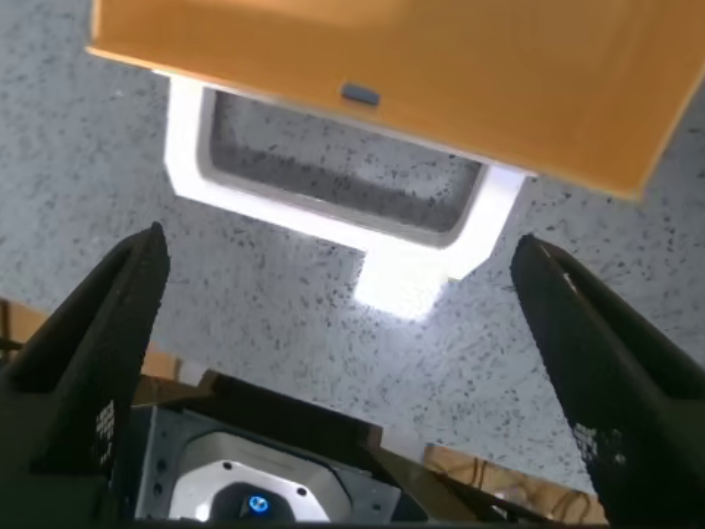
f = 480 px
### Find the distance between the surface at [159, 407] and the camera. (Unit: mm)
363 millimetres

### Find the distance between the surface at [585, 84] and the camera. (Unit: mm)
205 millimetres

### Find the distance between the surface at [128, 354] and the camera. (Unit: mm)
89 millimetres

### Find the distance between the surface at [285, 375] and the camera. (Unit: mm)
280 millimetres

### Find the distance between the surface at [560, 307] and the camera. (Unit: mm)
105 millimetres

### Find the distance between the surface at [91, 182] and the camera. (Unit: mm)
247 millimetres

